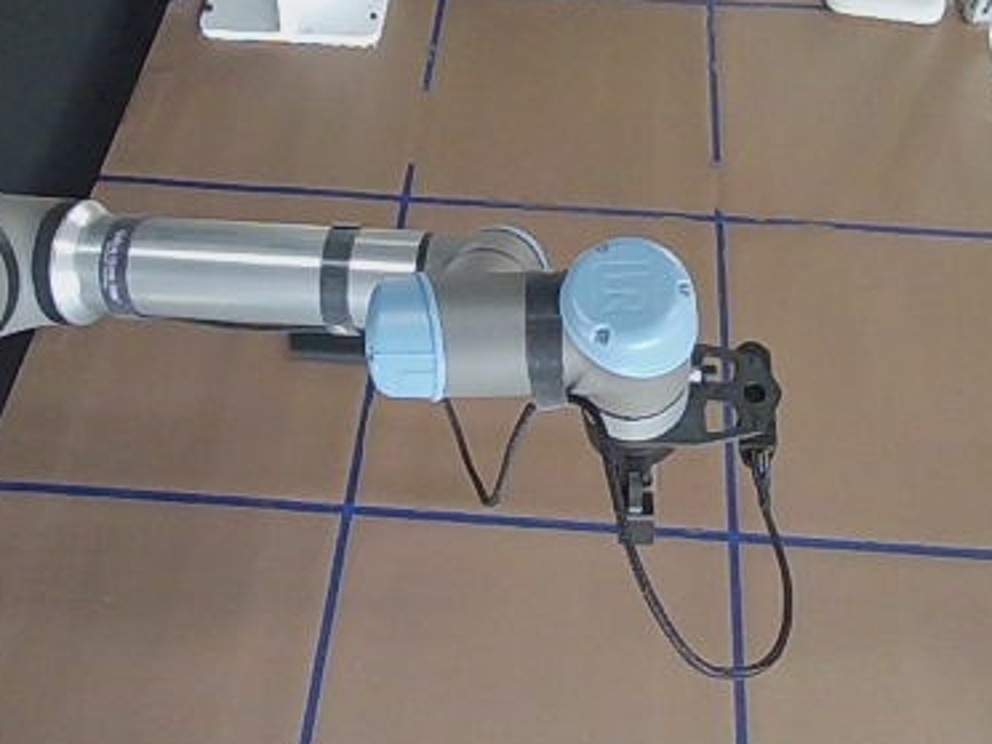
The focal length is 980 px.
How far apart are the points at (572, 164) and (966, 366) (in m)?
0.533
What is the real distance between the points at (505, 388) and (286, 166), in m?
0.794
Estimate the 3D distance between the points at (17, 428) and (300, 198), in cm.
41.0
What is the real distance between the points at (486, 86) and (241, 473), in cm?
61.4
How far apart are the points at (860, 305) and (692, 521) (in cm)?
34.3
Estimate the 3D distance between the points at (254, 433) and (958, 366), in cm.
79.1
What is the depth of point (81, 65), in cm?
141.7
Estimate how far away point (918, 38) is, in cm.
142.1
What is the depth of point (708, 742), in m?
0.902
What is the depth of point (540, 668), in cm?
93.6
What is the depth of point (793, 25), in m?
1.444
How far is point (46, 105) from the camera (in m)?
1.320
